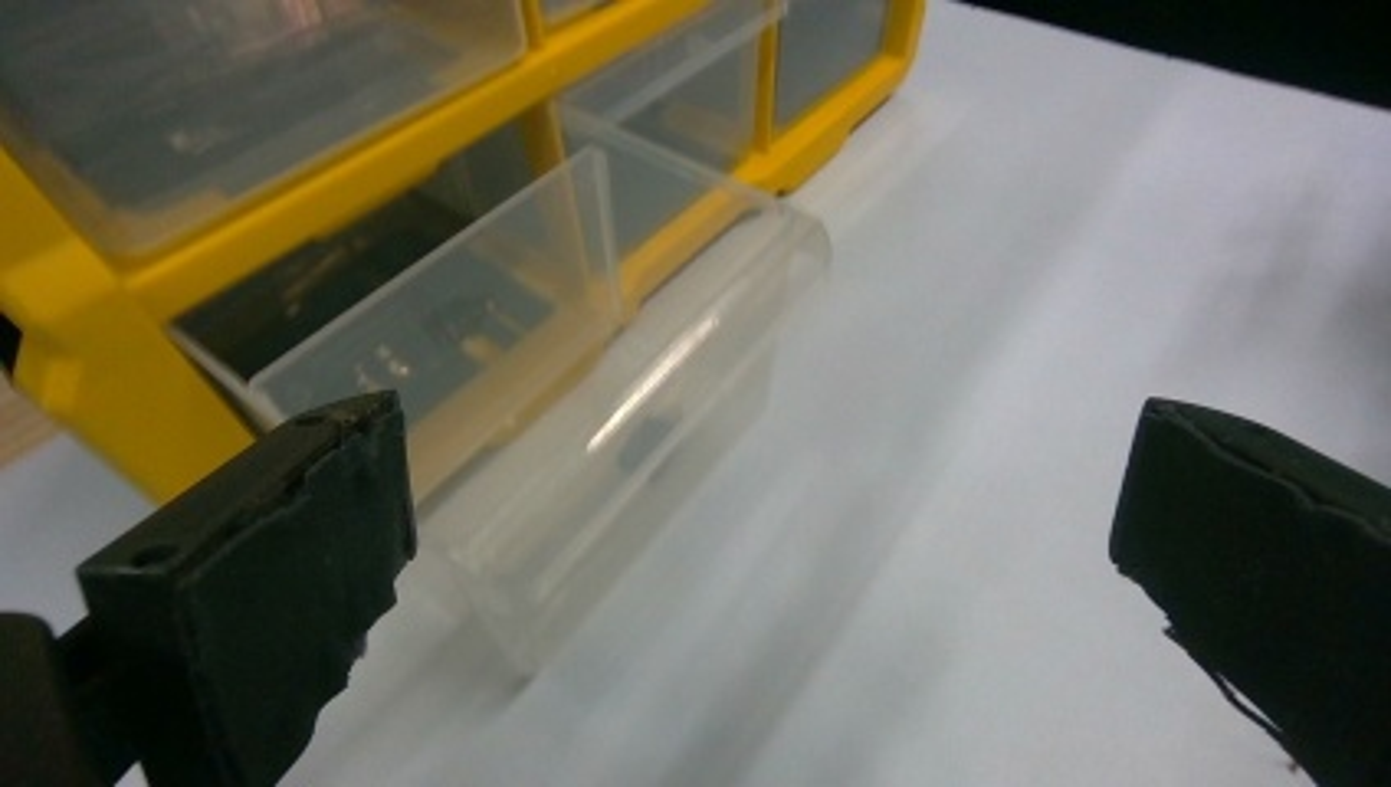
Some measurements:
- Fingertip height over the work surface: 12.0 cm.
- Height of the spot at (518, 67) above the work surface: 11.7 cm.
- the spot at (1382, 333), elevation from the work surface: 0.0 cm.
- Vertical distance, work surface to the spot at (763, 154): 2.5 cm.
